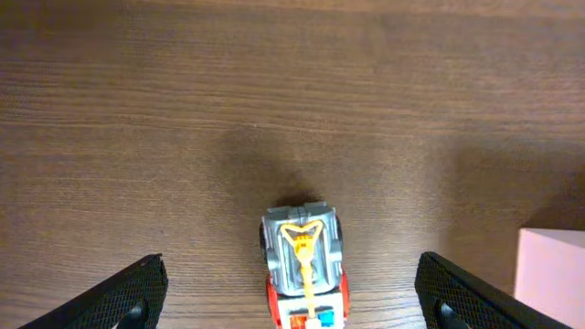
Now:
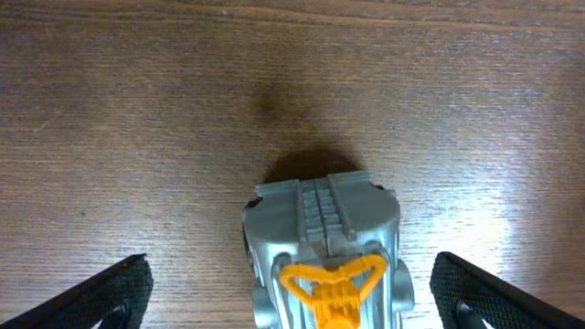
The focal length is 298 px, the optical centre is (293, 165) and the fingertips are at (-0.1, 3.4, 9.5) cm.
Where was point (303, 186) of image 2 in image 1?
[291, 208]
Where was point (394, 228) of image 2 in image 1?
[330, 216]
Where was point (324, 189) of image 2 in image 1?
[301, 208]
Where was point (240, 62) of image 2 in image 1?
[261, 149]
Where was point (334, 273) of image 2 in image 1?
[302, 228]
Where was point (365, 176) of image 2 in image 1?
[322, 203]
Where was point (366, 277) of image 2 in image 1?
[315, 230]
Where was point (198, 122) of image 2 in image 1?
[236, 179]
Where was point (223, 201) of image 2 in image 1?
[245, 225]
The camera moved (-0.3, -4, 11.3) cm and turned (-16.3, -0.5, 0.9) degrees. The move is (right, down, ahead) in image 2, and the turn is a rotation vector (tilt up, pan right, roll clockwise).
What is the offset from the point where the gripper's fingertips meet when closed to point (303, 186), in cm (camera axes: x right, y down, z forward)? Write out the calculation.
Match in image 1: (291, 208)
Lens distortion: small
Corrected for the turn = (291, 208) rotated by (16.3, 0.5, -0.9) degrees = (294, 123)
Parallax in y = 123 - 186 = -63 px
Pixels from centre = 123 - 165 = -42 px
Depth = (focal length * move down - pixels from centre * move ahead) / parallax = (298 * (-4) - (-42) * 11.3) / (-63) = (-1192 - (-474.6)) / (-63) = -717.4 / (-63) = 11.4 cm
Right of the camera = (x - centre x) * depth / focal length = (303 - 293) * 11.4 / 298 = 0.4 cm
Down from the camera = (y - centre y) * depth / focal length = (186 - 165) * 11.4 / 298 = 0.8 cm
From the fingertips = (right, down, depth) - fingertips = (0.4, 0.8, 11.4) - (-0.1, 3.4, 9.5) = (0.5, -2.6, 1.9) cm
Between the fingers? no
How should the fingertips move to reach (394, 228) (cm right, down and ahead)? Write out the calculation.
Match in image 1: (330, 216)
Lens distortion: small
Corrected for the turn = (330, 216) rotated by (16.3, 0.5, -0.9) degrees = (332, 130)
Parallax in y = 130 - 228 = -98 px
Pixels from centre = 130 - 165 = -35 px
Depth = (focal length * move down - pixels from centre * move ahead) / parallax = (298 * (-4) - (-35) * 11.3) / (-98) = (-1192 - (-395.5)) / (-98) = -796.5 / (-98) = 8.1 cm
Right of the camera = (x - centre x) * depth / focal length = (394 - 293) * 8.1 / 298 = 2.7 cm
Down from the camera = (y - centre y) * depth / focal length = (228 - 165) * 8.1 / 298 = 1.7 cm
From the fingertips = (right, down, depth) - fingertips = (2.7, 1.7, 8.1) - (-0.1, 3.4, 9.5) = (2.8, -1.7, -1.4) cm
Between the fingers? no
